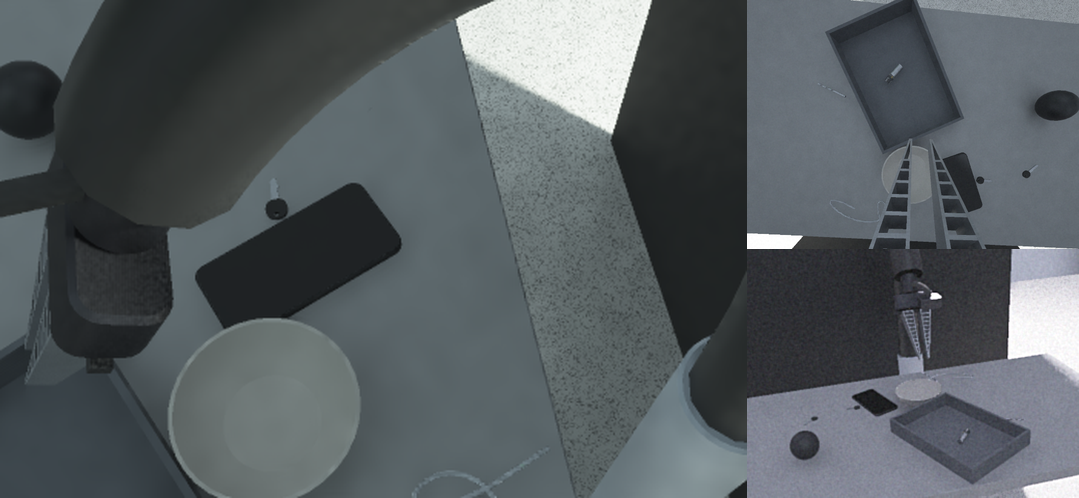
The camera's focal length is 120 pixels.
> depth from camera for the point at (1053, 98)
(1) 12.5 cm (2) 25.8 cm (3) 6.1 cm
2
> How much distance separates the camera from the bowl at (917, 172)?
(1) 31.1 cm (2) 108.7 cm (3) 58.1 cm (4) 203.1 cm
1
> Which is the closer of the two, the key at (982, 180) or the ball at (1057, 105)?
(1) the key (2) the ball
2
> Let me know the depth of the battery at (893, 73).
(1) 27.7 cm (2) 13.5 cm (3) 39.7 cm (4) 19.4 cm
1
